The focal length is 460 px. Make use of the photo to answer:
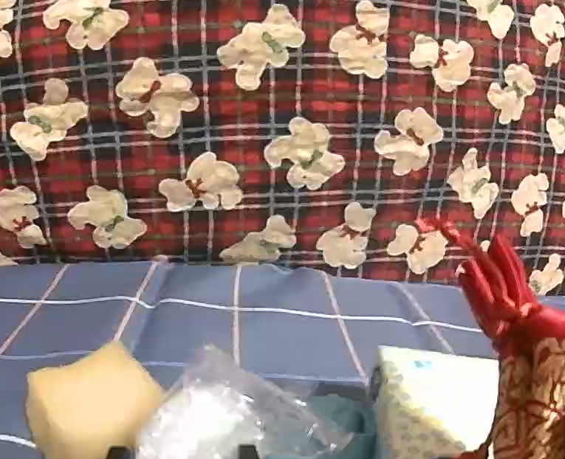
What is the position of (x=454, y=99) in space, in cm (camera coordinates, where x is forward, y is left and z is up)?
(43.8, -18.2, 14.3)

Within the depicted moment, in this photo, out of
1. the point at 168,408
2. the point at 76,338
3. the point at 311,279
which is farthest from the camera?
the point at 311,279

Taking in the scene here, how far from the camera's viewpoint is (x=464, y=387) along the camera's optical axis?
0.206 m

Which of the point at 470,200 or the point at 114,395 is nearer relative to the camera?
the point at 114,395

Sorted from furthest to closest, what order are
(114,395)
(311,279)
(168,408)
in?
(311,279) > (114,395) > (168,408)

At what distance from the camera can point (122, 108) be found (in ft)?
1.259

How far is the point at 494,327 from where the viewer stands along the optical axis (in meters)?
0.138

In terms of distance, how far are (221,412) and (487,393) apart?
0.148 m

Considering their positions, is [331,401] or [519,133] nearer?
[331,401]

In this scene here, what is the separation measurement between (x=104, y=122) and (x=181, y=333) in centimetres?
20.9

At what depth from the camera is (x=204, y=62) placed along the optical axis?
15.05 inches

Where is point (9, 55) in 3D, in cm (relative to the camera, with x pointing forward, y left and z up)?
(34.3, 23.4, 17.8)

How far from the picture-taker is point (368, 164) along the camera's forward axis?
44.8 centimetres

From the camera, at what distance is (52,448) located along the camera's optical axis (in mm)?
164

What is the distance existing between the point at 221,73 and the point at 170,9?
0.244 feet

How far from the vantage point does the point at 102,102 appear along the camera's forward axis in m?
0.379

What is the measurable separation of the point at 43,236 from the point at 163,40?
9.15 inches

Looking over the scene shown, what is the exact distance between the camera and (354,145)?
437mm

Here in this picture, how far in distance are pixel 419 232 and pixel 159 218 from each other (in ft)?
0.909

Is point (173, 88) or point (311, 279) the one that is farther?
point (311, 279)

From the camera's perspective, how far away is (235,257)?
0.466 m

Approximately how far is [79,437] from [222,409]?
87 mm

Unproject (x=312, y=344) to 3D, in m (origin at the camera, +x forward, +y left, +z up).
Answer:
(0.335, -0.023, -0.086)
